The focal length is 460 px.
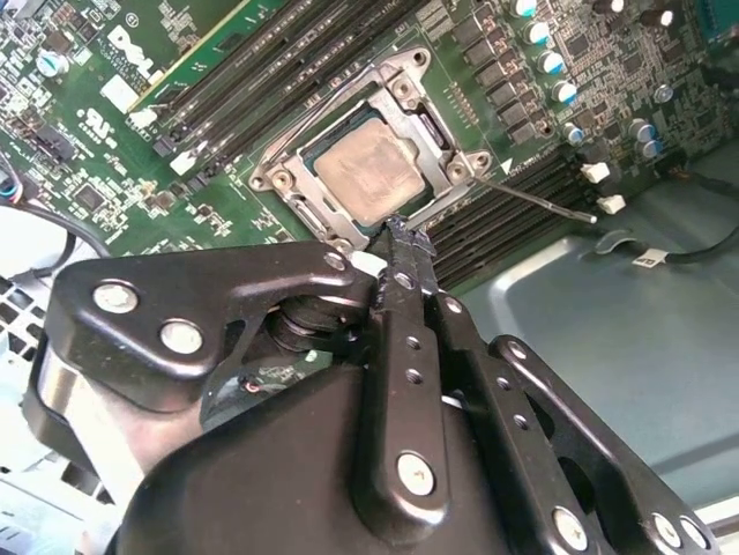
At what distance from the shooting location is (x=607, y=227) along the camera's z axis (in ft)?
0.76

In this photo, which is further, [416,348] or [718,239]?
[718,239]

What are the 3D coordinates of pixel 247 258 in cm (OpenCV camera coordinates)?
(-2.5, -0.4, 9.5)

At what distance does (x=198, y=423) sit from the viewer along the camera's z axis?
6.9 centimetres

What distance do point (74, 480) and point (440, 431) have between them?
245mm

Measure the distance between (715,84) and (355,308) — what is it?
199mm

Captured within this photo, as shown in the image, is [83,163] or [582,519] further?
[83,163]

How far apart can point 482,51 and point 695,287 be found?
12.9 centimetres

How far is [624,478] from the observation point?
8.6 centimetres

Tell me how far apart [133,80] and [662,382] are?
246 mm

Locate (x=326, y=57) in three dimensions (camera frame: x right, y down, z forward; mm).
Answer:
(-17, -93, 194)

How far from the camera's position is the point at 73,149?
21.4cm

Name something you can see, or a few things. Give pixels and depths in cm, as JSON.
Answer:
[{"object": "thin metal locking lever", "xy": [550, 205], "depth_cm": 22.7}, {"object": "cpu cover", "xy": [430, 121], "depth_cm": 20.6}]

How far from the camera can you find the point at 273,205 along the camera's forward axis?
23.2 cm

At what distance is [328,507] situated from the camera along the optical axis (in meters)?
0.06

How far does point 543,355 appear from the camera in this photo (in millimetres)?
206

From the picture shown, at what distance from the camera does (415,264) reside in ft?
0.45

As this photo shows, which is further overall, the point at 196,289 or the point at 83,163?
the point at 83,163
